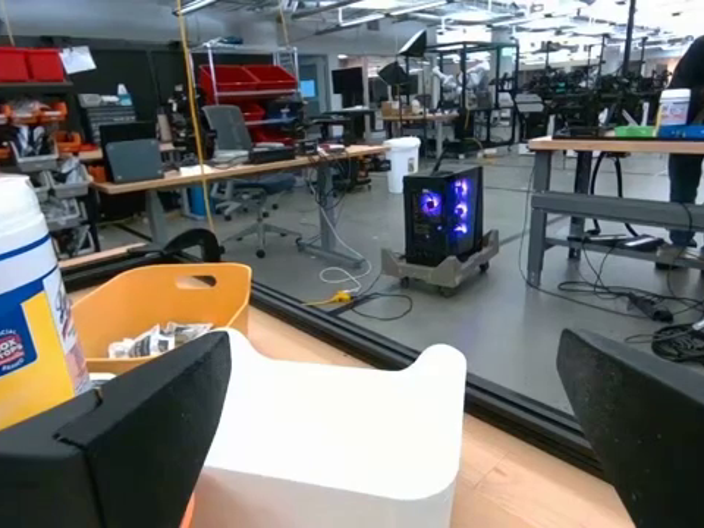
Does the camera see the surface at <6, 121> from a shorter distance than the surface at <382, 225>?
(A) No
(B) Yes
(B) Yes
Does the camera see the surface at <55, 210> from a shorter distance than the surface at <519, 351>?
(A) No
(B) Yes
(A) No
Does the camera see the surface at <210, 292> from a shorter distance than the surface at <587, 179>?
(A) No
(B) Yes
(B) Yes
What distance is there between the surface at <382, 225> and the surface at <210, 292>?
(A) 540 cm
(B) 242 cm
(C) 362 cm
(C) 362 cm
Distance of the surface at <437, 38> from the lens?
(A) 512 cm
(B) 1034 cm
(A) 512 cm
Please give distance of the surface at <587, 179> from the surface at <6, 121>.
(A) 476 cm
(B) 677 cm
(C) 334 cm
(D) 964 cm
(C) 334 cm
